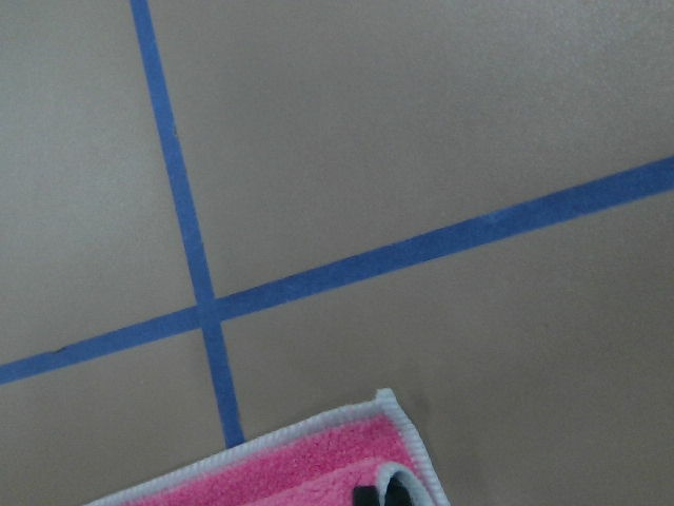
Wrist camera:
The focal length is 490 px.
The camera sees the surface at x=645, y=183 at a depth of 154 millimetres.
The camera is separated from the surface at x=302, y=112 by 202 millimetres.
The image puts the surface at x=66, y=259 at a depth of 248 millimetres.
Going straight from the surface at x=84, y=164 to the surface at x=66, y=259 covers 49 millimetres.
